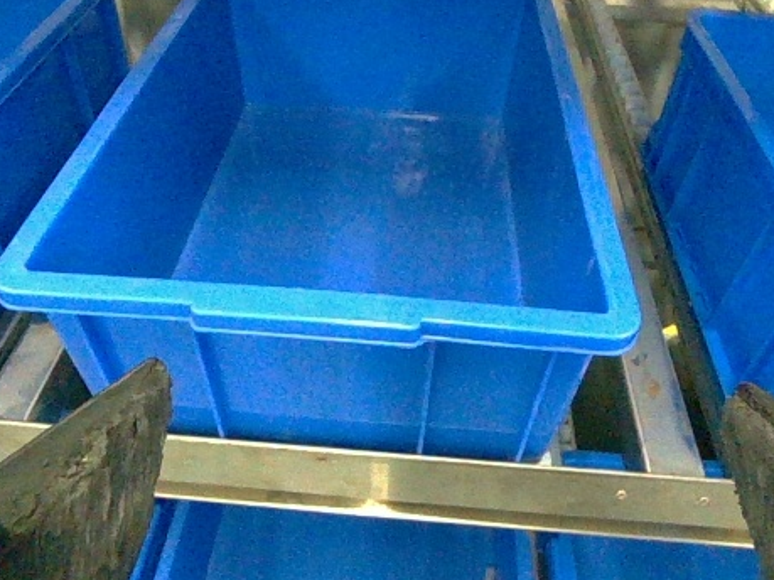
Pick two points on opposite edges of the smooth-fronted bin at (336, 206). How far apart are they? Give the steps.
Physical size ≈ 33.9 cm
Opposite edges: (55, 187), (614, 224)
Size in pixels = √((614 − 55)² + (224 − 187)²) = 560 px
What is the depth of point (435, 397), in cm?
41.0
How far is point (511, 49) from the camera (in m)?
0.74
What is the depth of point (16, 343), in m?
0.50
